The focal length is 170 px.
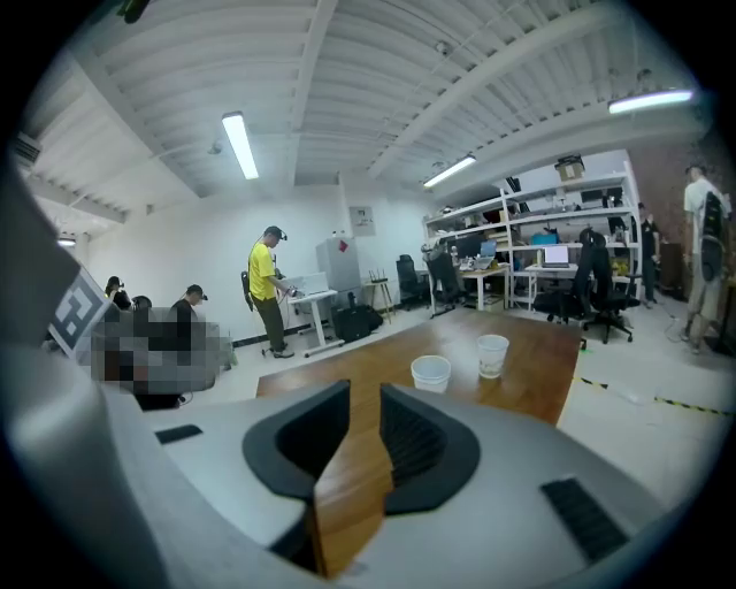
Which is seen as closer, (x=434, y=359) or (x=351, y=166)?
(x=434, y=359)

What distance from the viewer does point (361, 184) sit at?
3.127m

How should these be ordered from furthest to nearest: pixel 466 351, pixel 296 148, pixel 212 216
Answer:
pixel 212 216
pixel 296 148
pixel 466 351

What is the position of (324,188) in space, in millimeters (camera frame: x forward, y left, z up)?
(3013, 814, 2012)

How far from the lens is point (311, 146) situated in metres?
2.091

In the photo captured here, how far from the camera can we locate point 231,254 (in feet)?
7.962

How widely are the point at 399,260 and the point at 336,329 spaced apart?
199.9 centimetres

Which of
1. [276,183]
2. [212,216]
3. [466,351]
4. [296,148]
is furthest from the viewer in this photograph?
[276,183]

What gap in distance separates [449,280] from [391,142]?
2.282 metres

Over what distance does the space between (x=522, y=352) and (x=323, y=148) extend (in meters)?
3.218

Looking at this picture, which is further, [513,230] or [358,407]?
[513,230]

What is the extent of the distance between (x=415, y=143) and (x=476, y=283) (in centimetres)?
254.4

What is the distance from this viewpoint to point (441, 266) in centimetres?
227.4

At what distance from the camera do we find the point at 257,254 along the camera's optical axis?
5.910 ft

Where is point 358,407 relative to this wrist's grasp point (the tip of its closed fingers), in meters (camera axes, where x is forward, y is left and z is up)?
(0.239, 0.013, -0.206)

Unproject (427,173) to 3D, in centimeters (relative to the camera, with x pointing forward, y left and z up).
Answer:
(338.7, -137.2, 271.5)

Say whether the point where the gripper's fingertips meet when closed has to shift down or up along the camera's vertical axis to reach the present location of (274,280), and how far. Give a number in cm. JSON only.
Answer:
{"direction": "up", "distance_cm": 19.3}

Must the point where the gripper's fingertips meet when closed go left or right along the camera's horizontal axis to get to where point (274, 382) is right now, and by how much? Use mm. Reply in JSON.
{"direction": "left", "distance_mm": 278}

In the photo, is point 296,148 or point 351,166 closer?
point 296,148

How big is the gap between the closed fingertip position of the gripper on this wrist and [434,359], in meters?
0.267

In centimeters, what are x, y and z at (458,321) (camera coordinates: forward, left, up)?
(71.1, -40.4, -13.1)

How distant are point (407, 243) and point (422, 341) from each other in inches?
135.80

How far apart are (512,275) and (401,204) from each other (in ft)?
8.747

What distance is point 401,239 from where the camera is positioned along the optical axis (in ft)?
11.969

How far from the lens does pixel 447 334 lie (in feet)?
2.029

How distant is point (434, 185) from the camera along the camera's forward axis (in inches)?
153.71

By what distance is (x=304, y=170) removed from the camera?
268.0 cm
